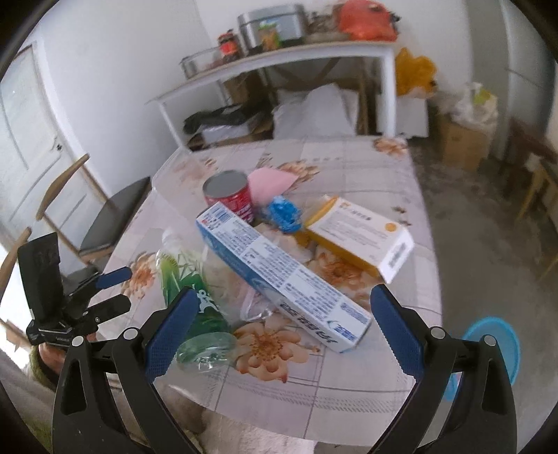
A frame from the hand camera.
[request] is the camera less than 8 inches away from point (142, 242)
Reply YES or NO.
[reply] NO
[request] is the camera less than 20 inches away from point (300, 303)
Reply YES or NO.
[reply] YES
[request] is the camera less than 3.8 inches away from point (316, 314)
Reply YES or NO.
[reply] NO
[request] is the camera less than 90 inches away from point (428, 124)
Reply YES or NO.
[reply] YES
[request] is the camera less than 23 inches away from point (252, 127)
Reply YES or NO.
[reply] NO
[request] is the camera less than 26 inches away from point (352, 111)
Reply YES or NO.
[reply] NO
